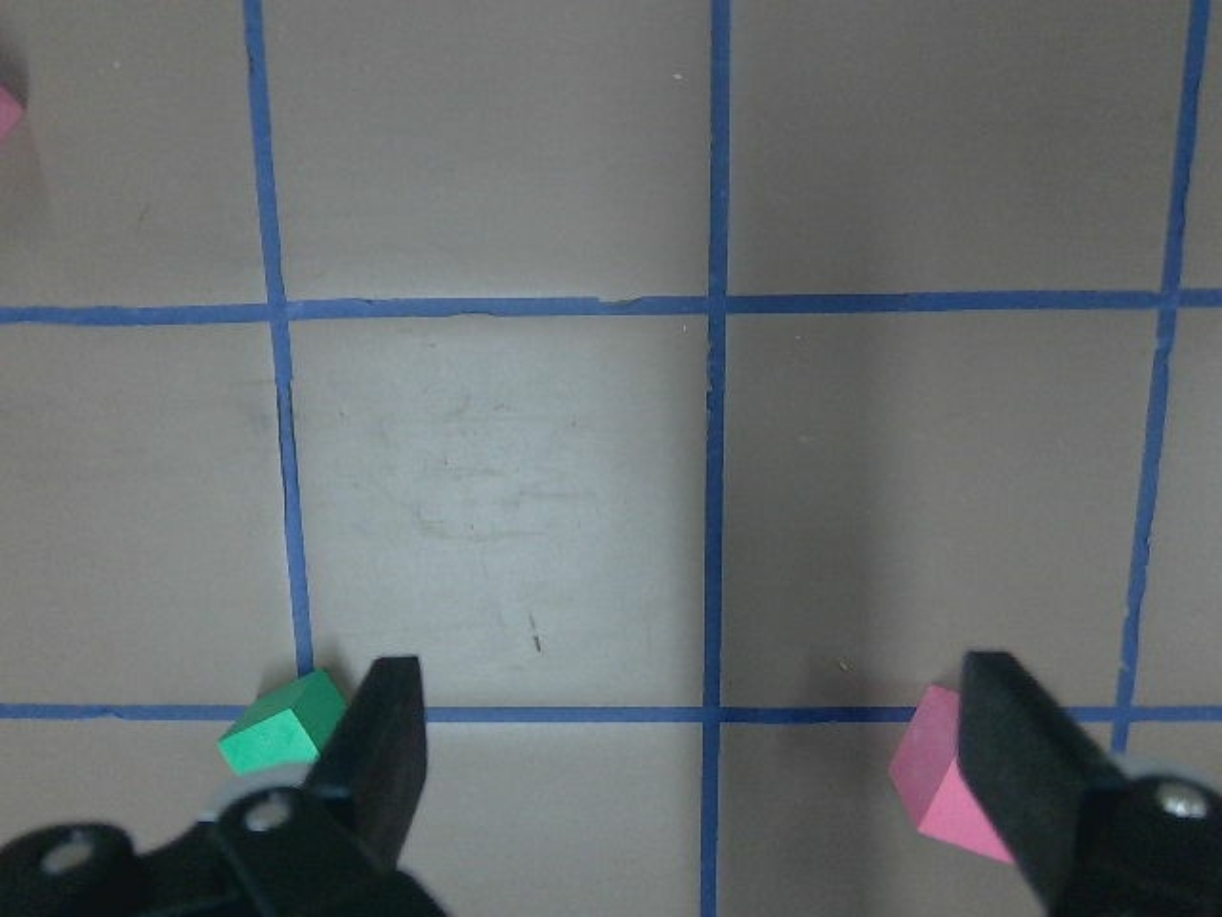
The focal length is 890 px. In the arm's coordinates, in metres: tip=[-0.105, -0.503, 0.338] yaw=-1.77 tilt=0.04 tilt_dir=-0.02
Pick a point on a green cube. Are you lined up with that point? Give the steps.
Green cube: pixel (287, 726)
Going straight down, the gripper lands at: (665, 422)
Gap right in the picture ~ -0.203 m
Gap up in the picture ~ -0.155 m
Picture right, in the arm's axes = (cos(yaw), sin(yaw)) = (cos(-1.77), sin(-1.77)) = (-0.198, -0.980)
Picture up, in the arm's axes = (-sin(yaw), cos(yaw)) = (0.980, -0.198)
Move = gap right * picture right + gap up * picture up = -0.203 * (-0.198, -0.980) + (-0.155) * (0.980, -0.198) = (-0.112, 0.230) m
New position = tip + move = (-0.105, -0.503) + (-0.112, 0.230) = (-0.217, -0.273) m
Length of the move = sqrt((-0.112)**2 + 0.230**2) = 0.256 m
Lined up (within 0.02 m)? 0.256 >= 0.02, so no
